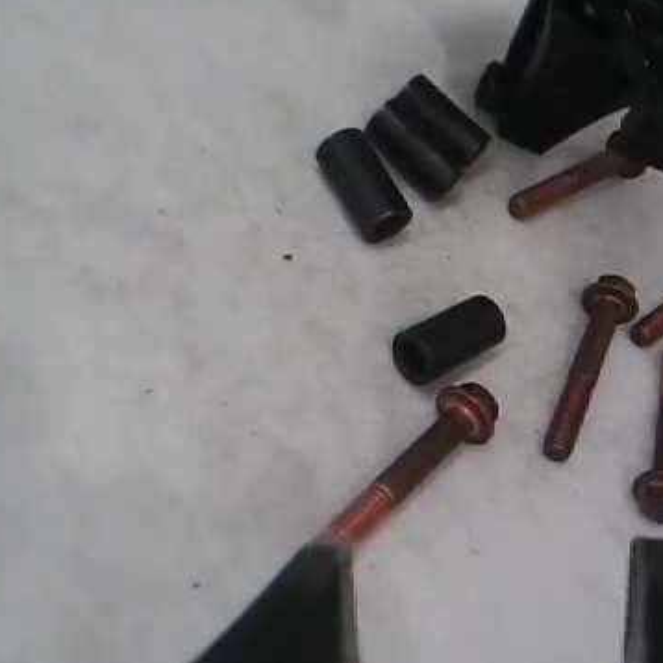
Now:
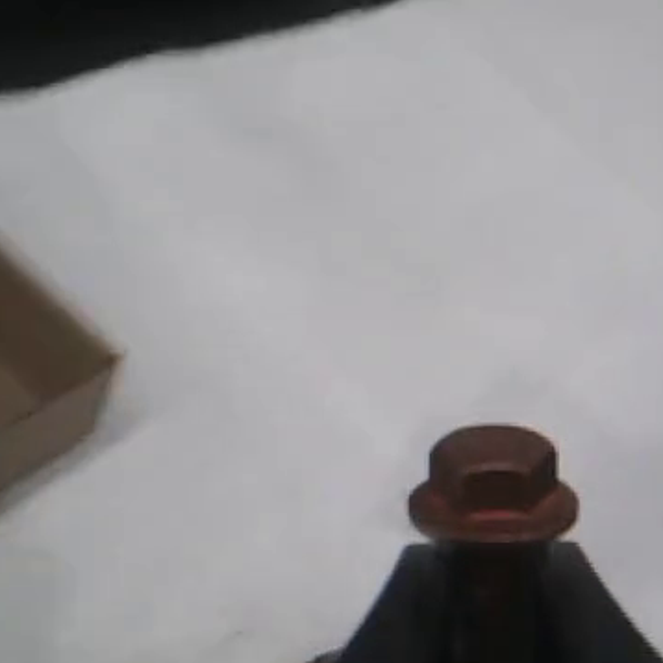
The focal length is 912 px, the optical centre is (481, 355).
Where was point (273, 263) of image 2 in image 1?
out of view
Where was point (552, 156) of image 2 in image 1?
out of view
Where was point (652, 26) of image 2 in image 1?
out of view
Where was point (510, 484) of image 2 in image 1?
moved
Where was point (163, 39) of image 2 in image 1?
out of view
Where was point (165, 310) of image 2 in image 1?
out of view
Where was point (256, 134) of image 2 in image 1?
out of view
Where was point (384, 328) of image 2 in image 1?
out of view
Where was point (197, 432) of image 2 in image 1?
out of view
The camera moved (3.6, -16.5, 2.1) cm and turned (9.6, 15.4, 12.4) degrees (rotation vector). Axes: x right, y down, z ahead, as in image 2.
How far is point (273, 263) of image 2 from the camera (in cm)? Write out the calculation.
Same point in image 1: out of view, so can't triangulate
Estimated depth ≈ 55.3 cm
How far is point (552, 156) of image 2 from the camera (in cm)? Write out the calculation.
Same point in image 1: out of view, so can't triangulate
Estimated depth ≈ 65.1 cm
